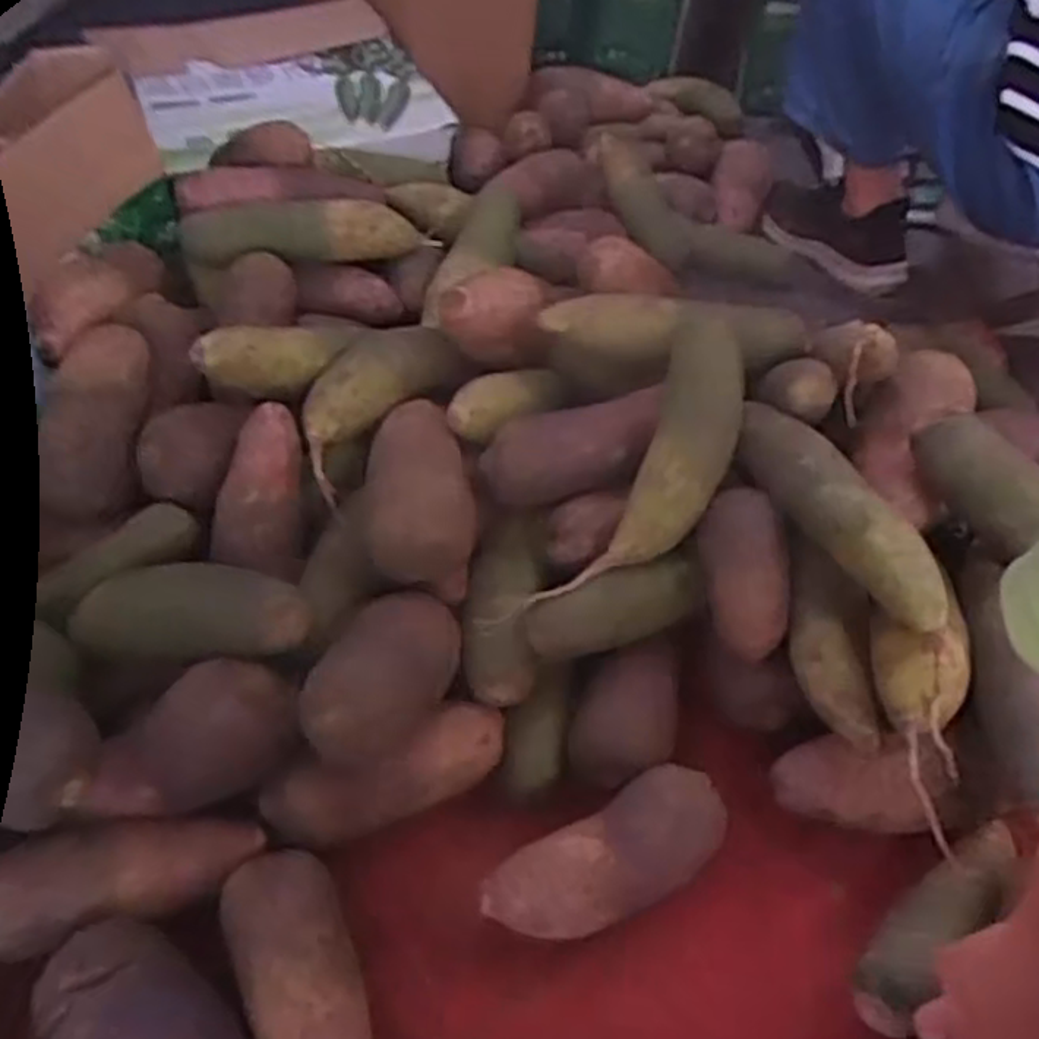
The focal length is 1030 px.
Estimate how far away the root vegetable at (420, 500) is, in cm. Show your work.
Edges: (424, 399), (423, 587)
True size ≈ 13.2 cm
Apparent size = √((424 − 423)² + (587 − 399)²) = 188 px
Distance = focal length × true size ÷ apparent size = 1030 × 13.2 ÷ 188 = 72.3 cm
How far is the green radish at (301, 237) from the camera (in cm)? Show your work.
Edges: (178, 241), (422, 235)
True size ≈ 22.0 cm
Apparent size = √((422 − 178)² + (241 − 235)²) = 244 px
Distance = focal length × true size ÷ apparent size = 1030 × 22.0 ÷ 244 = 92.9 cm
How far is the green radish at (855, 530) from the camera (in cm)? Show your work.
Edges: (743, 415), (947, 618)
True size ≈ 19.4 cm
Apparent size = √((947 − 743)² + (618 − 415)²) = 288 px
Distance = focal length × true size ÷ apparent size = 1030 × 19.4 ÷ 288 = 69.4 cm
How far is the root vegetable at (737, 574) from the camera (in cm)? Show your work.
Edges: (725, 489), (762, 660)
True size ≈ 12.3 cm
Apparent size = √((762 − 725)² + (660 − 489)²) = 175 px
Distance = focal length × true size ÷ apparent size = 1030 × 12.3 ÷ 175 = 72.4 cm
